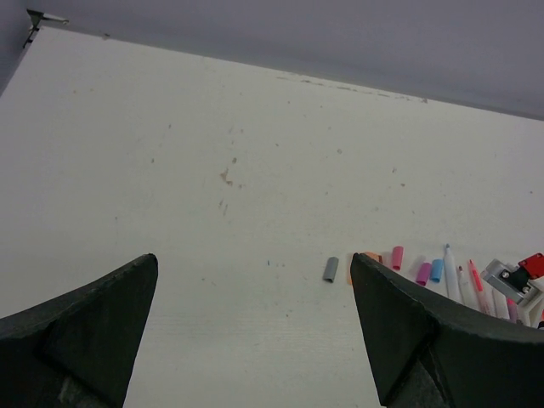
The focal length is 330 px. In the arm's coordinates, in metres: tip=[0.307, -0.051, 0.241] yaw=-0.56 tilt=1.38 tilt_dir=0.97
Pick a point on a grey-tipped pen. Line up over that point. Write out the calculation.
Grey-tipped pen: at (329, 274)
Going straight down, the gripper lands at: (225, 340)
Error right in the picture ≈ 0.119 m
Error up in the picture ≈ 0.078 m
Picture right, in the arm's axes = (cos(yaw), sin(yaw)) = (cos(-0.56), sin(-0.56)) = (0.847, -0.531)
Picture up, in the arm's axes = (-sin(yaw), cos(yaw)) = (0.531, 0.847)
Move = error right × picture right + error up × picture up = 0.119 × (0.847, -0.531) + 0.078 × (0.531, 0.847) = (0.142, 0.003) m
Goal = tip + move = (0.307, -0.051) + (0.142, 0.003) = (0.449, -0.048) m
Length of the move = √(0.142² + 0.003²) = 0.142 m
Lined up already (within 0.02 m)? 0.142 ≥ 0.02, so no
